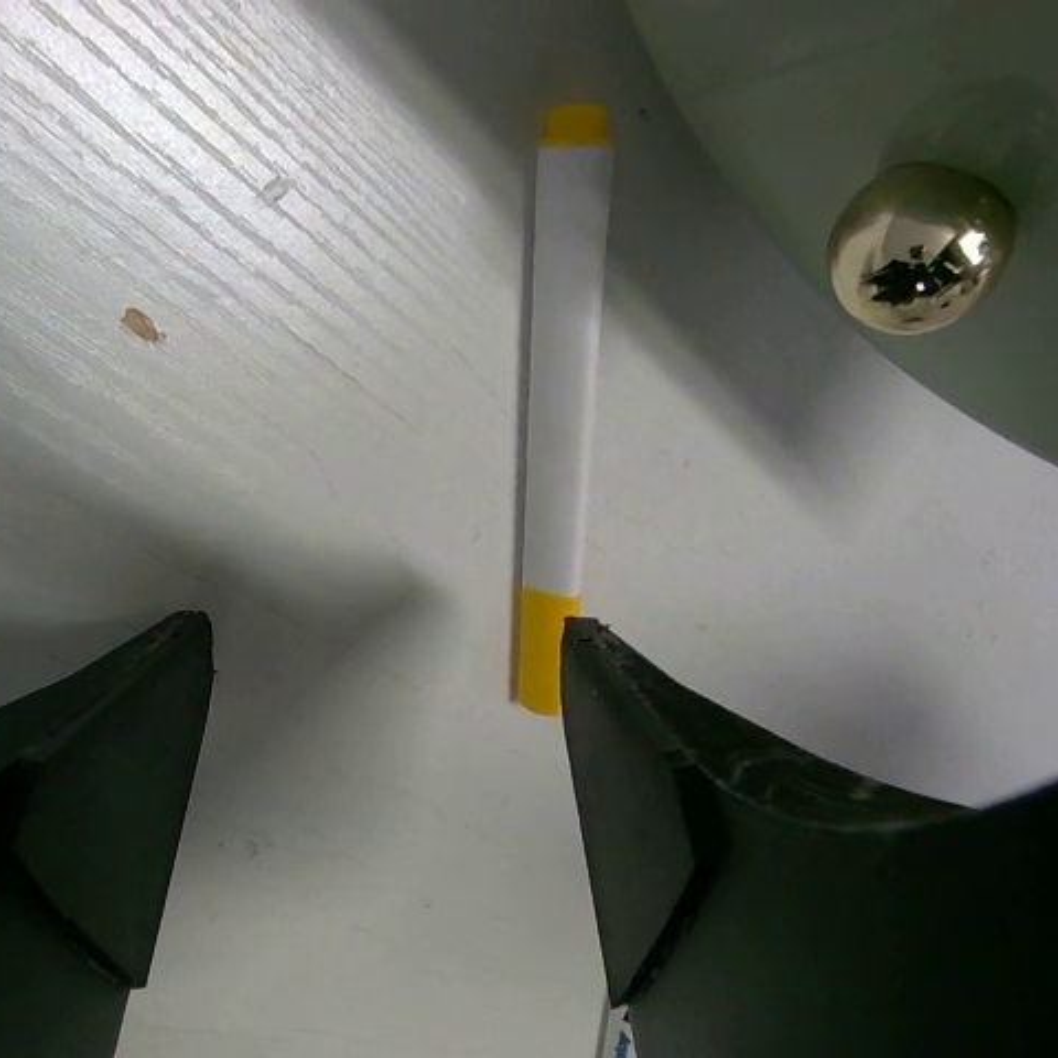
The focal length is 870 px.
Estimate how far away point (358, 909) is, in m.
0.195
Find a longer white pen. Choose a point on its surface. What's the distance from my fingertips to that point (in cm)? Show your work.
Where the fingertips would meet: pixel (382, 635), depth ≈ 14.9 cm
Longer white pen: pixel (574, 159), depth ≈ 14.8 cm
Forward = object depth - fingertip depth = 14.8 - 14.9 = -0.1 cm
Right of the fingertips ≈ 3.3 cm
Down from the fingertips ≈ -8.2 cm
Total distance = √(forward² + right² + down²) = √((-0.1)² + 3.3² + (-8.2)²) = 8.8 cm
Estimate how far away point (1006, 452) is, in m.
0.270
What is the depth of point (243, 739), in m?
0.164
